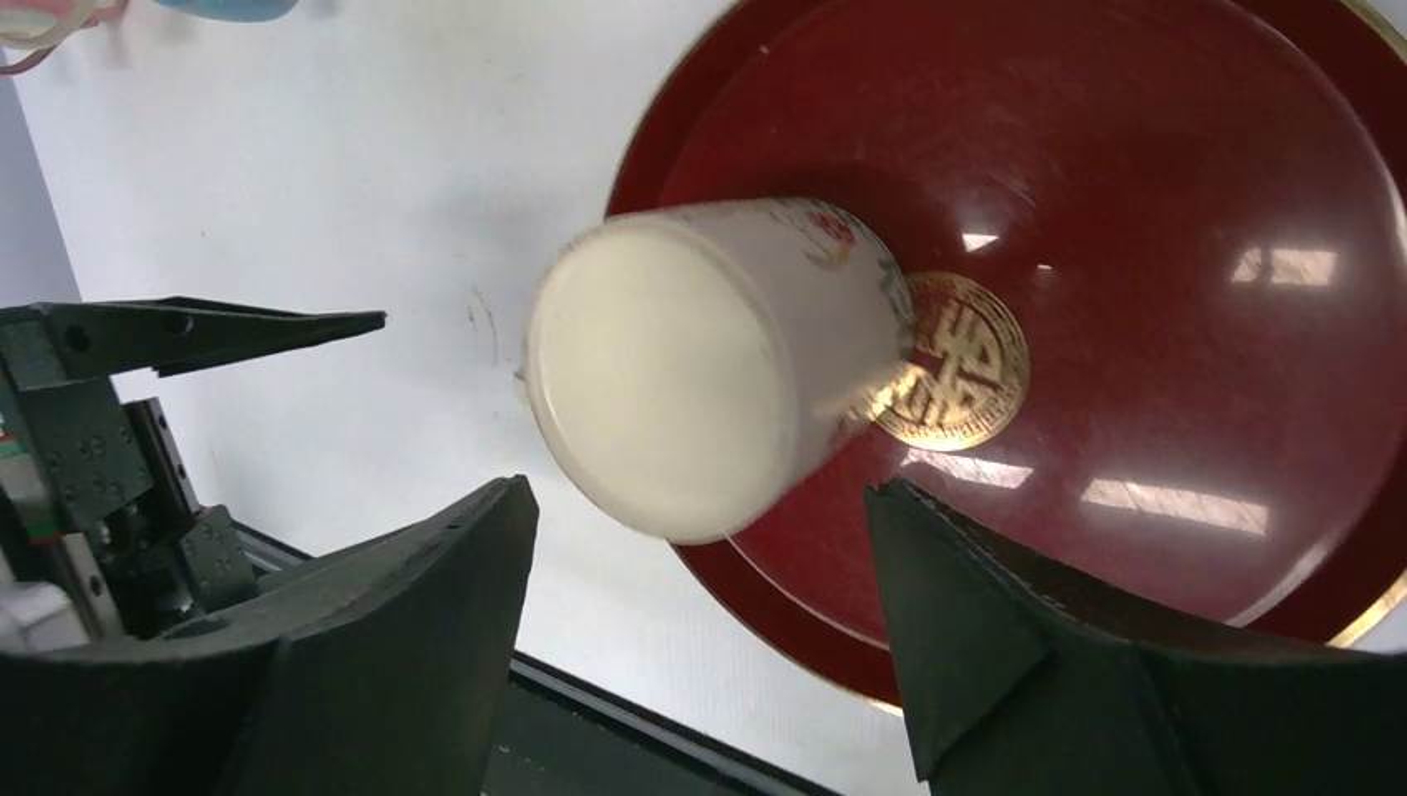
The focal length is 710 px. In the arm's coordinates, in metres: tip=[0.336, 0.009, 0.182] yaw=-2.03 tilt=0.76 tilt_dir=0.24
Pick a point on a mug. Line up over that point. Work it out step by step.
Mug: pixel (720, 324)
Going straight down, the gripper lands at: (810, 400)
Offset right in the image ≈ -0.023 m
Offset up in the image ≈ 0.021 m
Image right, in the arm's axes = (cos(yaw), sin(yaw)) = (cos(-2.03), sin(-2.03)) = (-0.443, -0.896)
Image up, in the arm's axes = (-sin(yaw), cos(yaw)) = (0.896, -0.443)
Move = offset right * image right + offset up * image up = -0.023 * (-0.443, -0.896) + 0.021 * (0.896, -0.443) = (0.029, 0.011) m
Target = tip + move = (0.336, 0.009) + (0.029, 0.011) = (0.365, 0.020) m
Length of the move = sqrt(0.029^2 + 0.011^2) = 0.031 m
Lined up already (within 0.02 m)? 0.031 >= 0.02, so no
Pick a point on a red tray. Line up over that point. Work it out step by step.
Red tray: pixel (1115, 165)
Going straight down, the gripper lands at: (810, 400)
Offset right in the image ≈ 0.062 m
Offset up in the image ≈ 0.063 m
Image right, in the arm's axes = (cos(yaw), sin(yaw)) = (cos(-2.03), sin(-2.03)) = (-0.443, -0.896)
Image up, in the arm's axes = (-sin(yaw), cos(yaw)) = (0.896, -0.443)
Move = offset right * image right + offset up * image up = 0.062 * (-0.443, -0.896) + 0.063 * (0.896, -0.443) = (0.029, -0.083) m
Target = tip + move = (0.336, 0.009) + (0.029, -0.083) = (0.365, -0.074) m
Length of the move = sqrt(0.029^2 + (-0.083)^2) = 0.088 m
Lined up already (within 0.02 m)? 0.088 >= 0.02, so no
